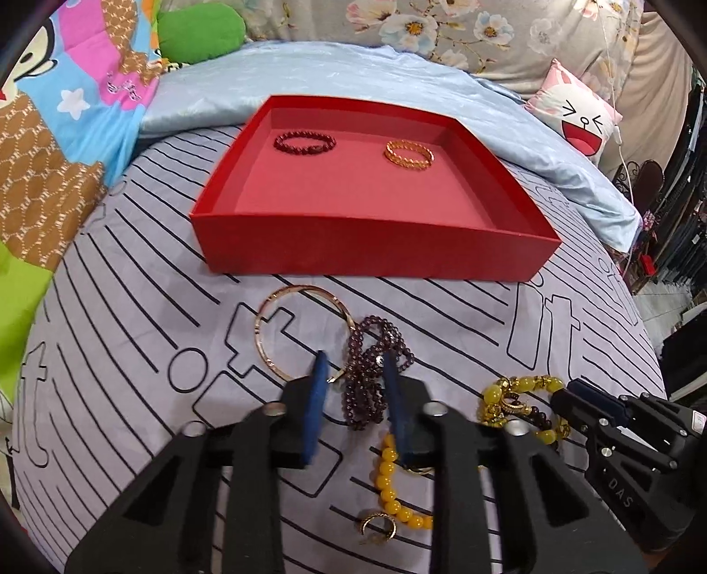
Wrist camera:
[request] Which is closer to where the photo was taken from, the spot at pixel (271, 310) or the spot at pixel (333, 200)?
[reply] The spot at pixel (271, 310).
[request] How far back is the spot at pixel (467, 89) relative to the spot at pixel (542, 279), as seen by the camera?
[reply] 415 mm.
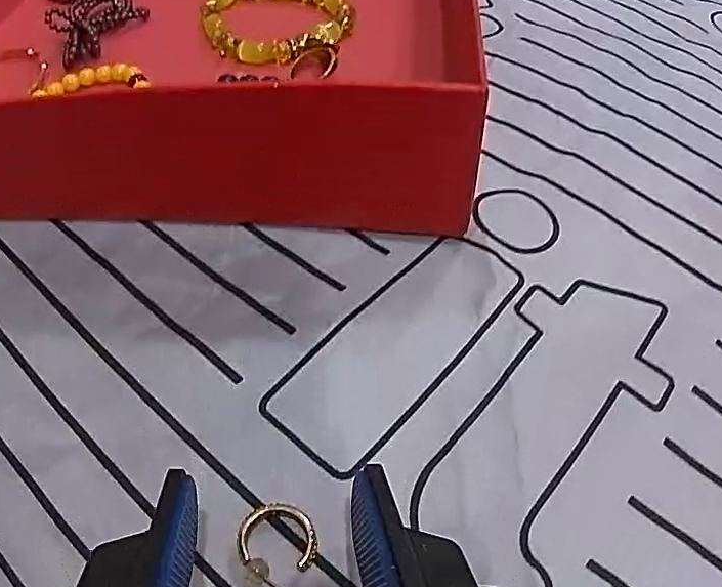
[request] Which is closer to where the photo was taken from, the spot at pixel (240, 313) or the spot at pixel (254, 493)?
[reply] The spot at pixel (254, 493).
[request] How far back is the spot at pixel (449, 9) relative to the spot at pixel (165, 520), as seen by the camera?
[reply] 146 mm.
